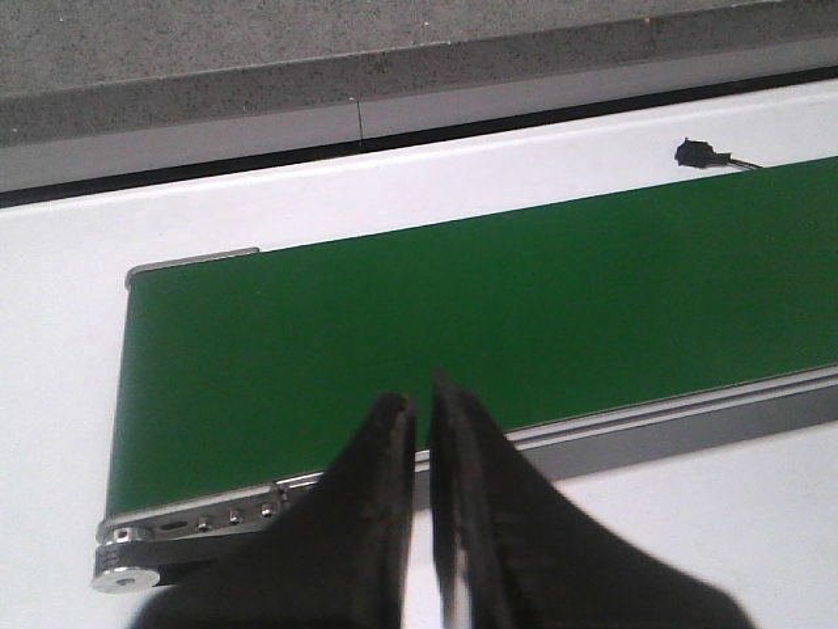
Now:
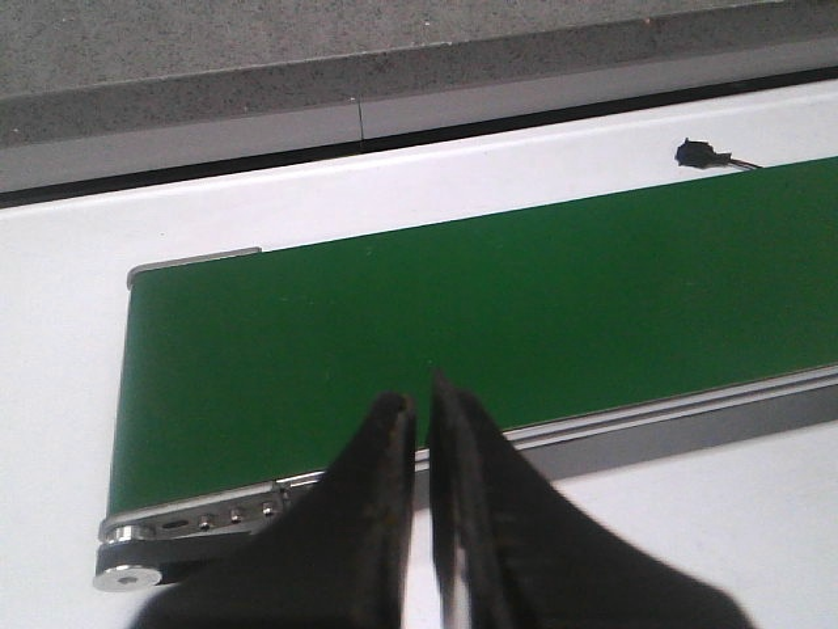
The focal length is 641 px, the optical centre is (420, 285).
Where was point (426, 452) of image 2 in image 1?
[426, 453]
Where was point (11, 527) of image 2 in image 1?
[8, 528]
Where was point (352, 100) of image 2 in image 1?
[351, 99]
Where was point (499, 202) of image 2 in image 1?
[499, 202]
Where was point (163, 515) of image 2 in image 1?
[161, 516]
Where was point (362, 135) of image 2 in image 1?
[361, 135]
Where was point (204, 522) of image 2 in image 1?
[203, 523]
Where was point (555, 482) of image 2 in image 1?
[556, 483]
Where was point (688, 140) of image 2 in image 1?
[687, 140]
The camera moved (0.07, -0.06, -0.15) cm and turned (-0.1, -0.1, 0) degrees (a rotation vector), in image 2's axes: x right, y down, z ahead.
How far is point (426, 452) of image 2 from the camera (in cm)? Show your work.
Match in image 1: (426, 453)
Lens distortion: small
Without the rotation = (426, 453) rotated by (0.1, 0.1, 0) degrees = (427, 452)
Shift in x = 427 - 426 = 1 px, too small to triangulate
Estimated depth ≈ 30.0 cm
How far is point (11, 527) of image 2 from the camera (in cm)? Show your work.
Match in image 1: (8, 528)
Lens distortion: small
Without the rotation = (8, 528) rotated by (0.1, 0.1, 0) degrees = (10, 526)
Shift in x = 10 - 11 = -1 px, too small to triangulate
Estimated depth ≈ 35.8 cm
